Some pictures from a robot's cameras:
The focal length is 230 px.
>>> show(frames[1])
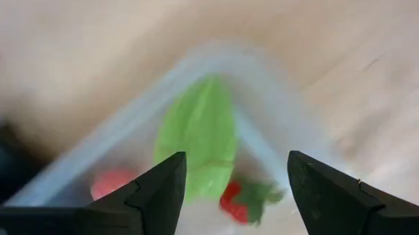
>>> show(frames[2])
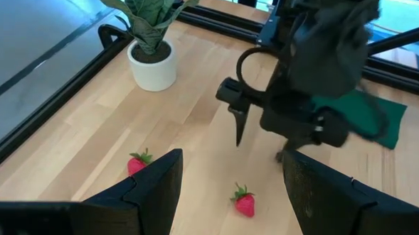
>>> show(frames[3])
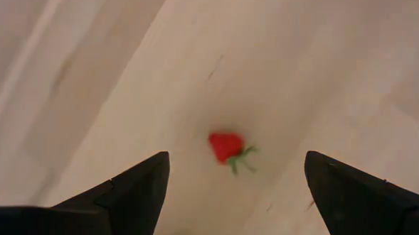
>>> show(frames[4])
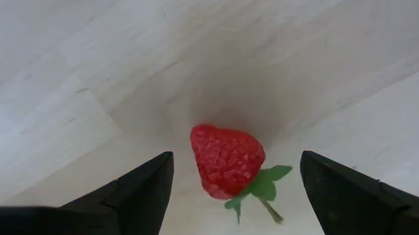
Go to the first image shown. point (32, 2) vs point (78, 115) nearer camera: point (32, 2)
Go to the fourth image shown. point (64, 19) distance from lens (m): 0.092
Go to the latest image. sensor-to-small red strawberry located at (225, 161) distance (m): 0.096
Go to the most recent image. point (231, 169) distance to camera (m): 0.096
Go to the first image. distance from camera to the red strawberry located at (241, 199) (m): 0.182
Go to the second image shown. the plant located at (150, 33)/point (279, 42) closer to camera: plant located at (150, 33)
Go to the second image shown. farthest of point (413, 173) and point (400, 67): point (400, 67)
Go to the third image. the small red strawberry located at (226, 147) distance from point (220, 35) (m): 0.109
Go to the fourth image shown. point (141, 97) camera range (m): 0.105
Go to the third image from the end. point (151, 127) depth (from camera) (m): 0.449
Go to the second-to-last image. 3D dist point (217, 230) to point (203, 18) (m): 0.214
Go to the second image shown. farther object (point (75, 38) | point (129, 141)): point (75, 38)
